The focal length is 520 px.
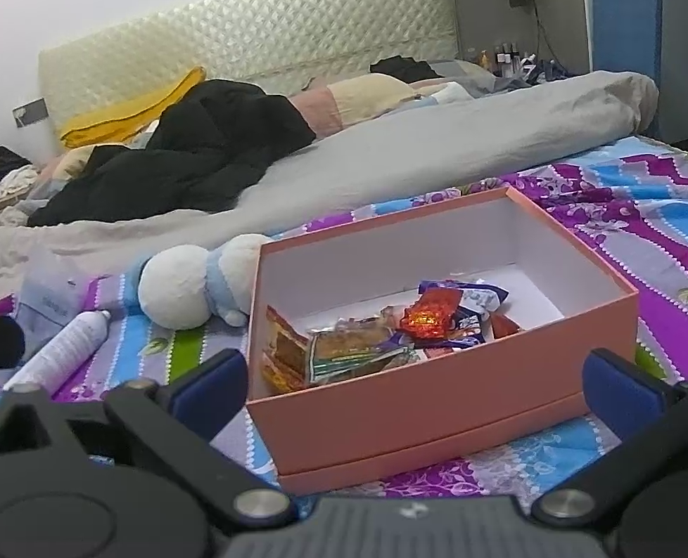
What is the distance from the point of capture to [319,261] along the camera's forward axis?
0.675 metres

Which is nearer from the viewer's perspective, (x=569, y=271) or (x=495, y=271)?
(x=569, y=271)

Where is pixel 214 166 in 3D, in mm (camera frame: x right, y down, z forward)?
(-284, -235, 1087)

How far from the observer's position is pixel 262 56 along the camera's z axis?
1.990 m

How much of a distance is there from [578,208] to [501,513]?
79.1 cm

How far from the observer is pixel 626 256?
634 millimetres

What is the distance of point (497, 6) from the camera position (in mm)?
2096

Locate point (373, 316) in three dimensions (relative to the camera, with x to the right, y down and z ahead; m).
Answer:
(0.038, 0.048, 0.675)

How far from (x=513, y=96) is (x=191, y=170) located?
2.564ft

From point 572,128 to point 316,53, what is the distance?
1333 millimetres

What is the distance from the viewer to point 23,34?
179.9 centimetres

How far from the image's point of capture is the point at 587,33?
181.2 centimetres

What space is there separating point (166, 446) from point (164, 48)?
2173 mm

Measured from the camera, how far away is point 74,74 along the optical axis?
6.118 ft

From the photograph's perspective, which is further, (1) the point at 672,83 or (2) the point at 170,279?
(1) the point at 672,83

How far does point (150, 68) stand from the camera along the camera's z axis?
191.0 centimetres

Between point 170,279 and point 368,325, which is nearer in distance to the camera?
point 368,325
